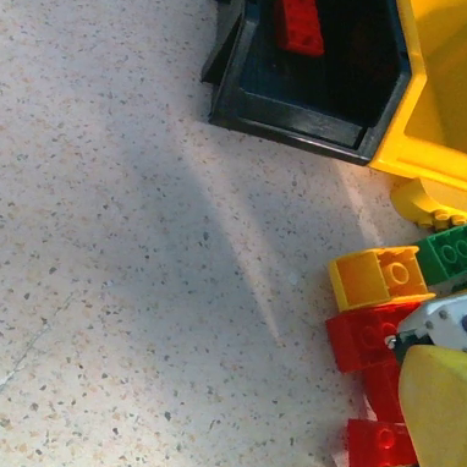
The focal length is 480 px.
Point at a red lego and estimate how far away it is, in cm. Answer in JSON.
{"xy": [298, 34], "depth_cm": 37.7}
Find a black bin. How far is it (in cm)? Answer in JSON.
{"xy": [267, 98], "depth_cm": 30.3}
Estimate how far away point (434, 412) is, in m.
0.081
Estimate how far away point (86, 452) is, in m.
0.225
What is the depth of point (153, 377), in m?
0.250
